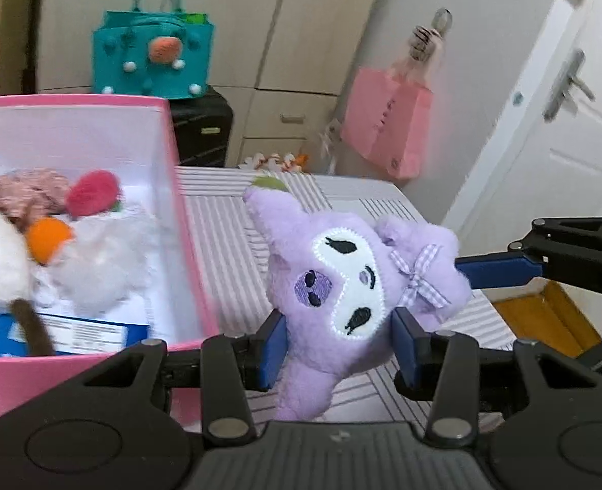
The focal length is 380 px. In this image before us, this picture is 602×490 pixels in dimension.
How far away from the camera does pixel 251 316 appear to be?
1.084 ft

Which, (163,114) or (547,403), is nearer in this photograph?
(547,403)

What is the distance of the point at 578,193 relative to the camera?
45.38 inches

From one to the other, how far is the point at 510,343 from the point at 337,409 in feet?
0.789

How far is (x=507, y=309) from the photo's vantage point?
4.915 feet

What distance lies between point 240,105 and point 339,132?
0.351 metres

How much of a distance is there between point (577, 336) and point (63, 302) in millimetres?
1952

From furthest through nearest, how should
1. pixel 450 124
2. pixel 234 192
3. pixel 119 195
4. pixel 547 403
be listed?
pixel 450 124 > pixel 234 192 > pixel 119 195 > pixel 547 403

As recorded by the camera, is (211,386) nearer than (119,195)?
Yes

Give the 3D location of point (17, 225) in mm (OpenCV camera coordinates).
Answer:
(-253, -14, 268)

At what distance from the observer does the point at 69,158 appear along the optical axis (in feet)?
1.156

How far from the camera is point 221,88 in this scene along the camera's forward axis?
3.724ft

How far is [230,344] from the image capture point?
0.108m

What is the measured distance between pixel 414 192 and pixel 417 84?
0.321 metres

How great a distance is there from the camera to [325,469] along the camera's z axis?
5.0cm

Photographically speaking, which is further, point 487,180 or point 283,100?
point 283,100

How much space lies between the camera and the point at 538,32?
25.68 inches

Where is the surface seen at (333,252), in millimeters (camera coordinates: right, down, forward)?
(14, 3, 163)

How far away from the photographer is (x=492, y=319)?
413mm

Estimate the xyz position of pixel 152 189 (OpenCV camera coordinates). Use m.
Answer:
(-0.167, -0.060, 0.398)

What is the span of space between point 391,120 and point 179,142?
1.969ft

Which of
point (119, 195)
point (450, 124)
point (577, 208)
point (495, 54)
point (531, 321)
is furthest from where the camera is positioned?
point (531, 321)

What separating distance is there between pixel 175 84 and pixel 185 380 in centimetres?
93.0
